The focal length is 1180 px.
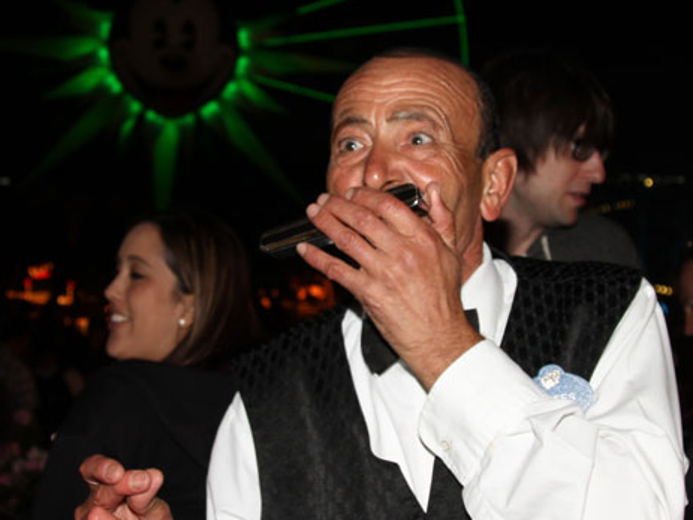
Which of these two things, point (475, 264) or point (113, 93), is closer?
point (475, 264)

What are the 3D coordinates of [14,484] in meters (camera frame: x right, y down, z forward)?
(-1.00, 0.67, 3.59)

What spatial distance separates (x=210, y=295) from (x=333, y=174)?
1.67 meters

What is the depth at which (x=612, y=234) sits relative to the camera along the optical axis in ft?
10.3

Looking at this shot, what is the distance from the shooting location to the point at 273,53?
30.8ft

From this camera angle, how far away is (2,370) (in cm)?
600

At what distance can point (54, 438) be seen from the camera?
114 inches

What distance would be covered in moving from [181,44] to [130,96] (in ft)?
1.86

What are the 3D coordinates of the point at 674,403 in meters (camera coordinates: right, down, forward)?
(0.42, 0.18, 1.51)

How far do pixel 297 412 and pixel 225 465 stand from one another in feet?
0.46

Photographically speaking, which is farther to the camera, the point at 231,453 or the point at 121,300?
the point at 121,300

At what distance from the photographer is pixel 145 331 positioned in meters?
3.16

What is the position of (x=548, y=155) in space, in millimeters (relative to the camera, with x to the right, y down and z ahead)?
(483, -251, 2799)

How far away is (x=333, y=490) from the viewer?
158 centimetres

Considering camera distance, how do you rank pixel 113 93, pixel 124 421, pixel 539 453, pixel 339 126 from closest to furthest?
pixel 539 453, pixel 339 126, pixel 124 421, pixel 113 93

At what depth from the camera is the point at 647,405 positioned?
1426 mm

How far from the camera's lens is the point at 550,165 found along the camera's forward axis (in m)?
2.80

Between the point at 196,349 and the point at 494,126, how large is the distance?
1660mm

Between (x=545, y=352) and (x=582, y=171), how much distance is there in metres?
1.31

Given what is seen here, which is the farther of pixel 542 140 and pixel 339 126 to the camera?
pixel 542 140

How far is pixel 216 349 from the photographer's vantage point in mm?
3189

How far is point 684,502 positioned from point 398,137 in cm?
58

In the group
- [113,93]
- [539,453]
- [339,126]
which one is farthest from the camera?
[113,93]
